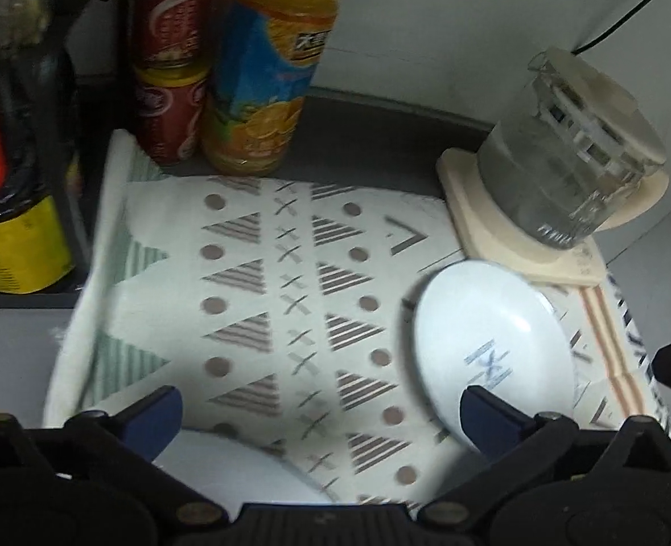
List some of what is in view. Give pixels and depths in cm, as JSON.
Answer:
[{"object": "patterned cloth", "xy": [259, 307], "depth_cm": 31.2}]

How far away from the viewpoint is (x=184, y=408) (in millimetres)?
256

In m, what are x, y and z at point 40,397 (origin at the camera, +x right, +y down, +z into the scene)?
(-0.199, 0.083, 0.226)

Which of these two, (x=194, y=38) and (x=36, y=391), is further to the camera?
(x=194, y=38)

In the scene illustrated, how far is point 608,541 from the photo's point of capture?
4.5 centimetres

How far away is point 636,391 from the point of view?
40.5cm

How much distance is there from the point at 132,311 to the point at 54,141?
0.16 metres

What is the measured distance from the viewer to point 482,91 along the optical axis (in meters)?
0.45

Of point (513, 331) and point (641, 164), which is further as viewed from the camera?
point (513, 331)

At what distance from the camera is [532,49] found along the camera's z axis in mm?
396

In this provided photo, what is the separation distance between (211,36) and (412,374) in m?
0.31

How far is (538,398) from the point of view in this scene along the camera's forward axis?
350 mm

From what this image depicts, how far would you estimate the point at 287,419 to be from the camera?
10.85 inches

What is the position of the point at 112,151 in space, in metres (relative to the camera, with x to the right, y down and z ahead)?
(-0.156, -0.087, 0.260)

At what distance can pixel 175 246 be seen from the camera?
31.4 centimetres

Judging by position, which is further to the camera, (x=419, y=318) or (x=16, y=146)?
(x=419, y=318)

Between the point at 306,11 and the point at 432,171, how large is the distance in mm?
256

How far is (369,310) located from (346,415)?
0.300 feet
